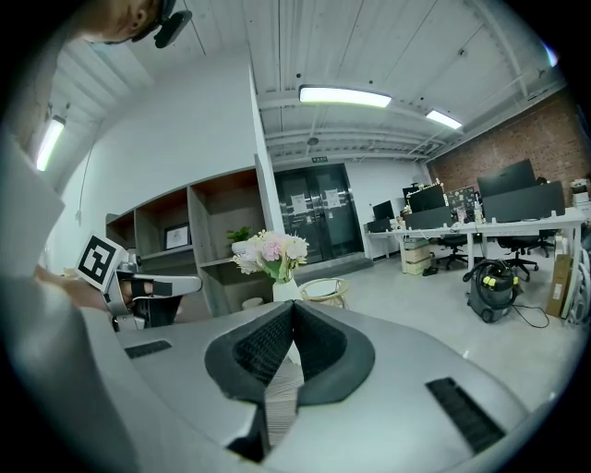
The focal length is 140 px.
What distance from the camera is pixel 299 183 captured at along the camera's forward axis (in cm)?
338.6

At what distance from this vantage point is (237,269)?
1.737 ft

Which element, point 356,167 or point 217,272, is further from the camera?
point 356,167

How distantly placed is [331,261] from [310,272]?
0.573 m

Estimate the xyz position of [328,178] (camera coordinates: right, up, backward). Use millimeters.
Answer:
(851, 1441, -3395)

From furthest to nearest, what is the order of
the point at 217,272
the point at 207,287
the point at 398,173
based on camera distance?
the point at 398,173 > the point at 217,272 > the point at 207,287

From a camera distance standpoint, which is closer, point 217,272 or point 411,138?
point 217,272

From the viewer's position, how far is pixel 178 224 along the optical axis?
52.2 cm

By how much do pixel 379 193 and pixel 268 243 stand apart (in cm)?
405.2

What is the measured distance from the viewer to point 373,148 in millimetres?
3031

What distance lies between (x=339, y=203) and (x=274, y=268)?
3459 mm

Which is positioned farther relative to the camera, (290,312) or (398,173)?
(398,173)

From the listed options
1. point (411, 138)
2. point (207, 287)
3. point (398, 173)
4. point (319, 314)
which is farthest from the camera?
point (398, 173)

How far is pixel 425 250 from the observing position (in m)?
1.912

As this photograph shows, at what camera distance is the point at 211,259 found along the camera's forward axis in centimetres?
48.4

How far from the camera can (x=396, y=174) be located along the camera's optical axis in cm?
336.0

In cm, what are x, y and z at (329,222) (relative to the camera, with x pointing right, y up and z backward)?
(84.2, 31.2, -338.4)

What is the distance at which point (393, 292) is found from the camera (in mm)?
1669

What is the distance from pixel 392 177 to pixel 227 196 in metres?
4.425

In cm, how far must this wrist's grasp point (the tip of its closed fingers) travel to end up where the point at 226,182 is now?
49.7

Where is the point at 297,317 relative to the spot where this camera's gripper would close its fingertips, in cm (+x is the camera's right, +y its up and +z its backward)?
(0.9, -1.0, 1.0)

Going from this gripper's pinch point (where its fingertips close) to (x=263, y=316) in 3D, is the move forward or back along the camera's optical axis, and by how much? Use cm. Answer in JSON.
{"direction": "back", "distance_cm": 2.7}

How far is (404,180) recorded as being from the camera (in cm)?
335.5

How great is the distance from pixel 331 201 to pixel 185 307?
3426 millimetres

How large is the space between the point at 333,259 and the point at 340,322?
11.240 feet

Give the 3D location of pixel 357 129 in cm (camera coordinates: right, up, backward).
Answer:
(121.7, 204.1, -220.3)

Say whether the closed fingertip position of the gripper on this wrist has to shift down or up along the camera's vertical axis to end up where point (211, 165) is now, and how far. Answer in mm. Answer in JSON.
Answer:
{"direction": "up", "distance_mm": 376}
